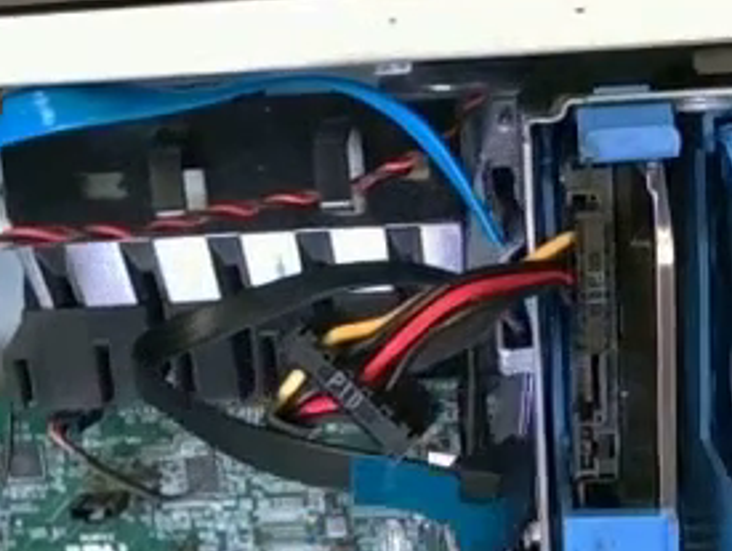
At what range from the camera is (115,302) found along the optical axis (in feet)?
0.850

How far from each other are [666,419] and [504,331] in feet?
0.188

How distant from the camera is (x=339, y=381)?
0.497 feet

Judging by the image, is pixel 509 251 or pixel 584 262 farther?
pixel 509 251

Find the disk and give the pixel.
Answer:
(600, 342)

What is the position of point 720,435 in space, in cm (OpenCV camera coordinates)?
(7.9, 3.6, 22.8)

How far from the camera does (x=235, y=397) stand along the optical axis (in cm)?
26.0

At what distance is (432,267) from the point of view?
22.8cm

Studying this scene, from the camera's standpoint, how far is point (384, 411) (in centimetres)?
15.2

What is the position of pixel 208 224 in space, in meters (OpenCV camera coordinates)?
(-0.035, -0.011, 0.245)

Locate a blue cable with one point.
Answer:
(73, 110)

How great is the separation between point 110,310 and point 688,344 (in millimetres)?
137

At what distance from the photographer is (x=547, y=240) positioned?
0.617 feet

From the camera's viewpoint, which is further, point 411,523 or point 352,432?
point 411,523

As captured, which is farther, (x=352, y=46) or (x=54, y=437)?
(x=54, y=437)

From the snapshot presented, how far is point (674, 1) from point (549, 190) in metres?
0.043

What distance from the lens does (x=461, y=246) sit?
0.795 ft

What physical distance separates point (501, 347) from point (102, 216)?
0.097 metres

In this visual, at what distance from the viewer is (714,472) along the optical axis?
20.5 cm
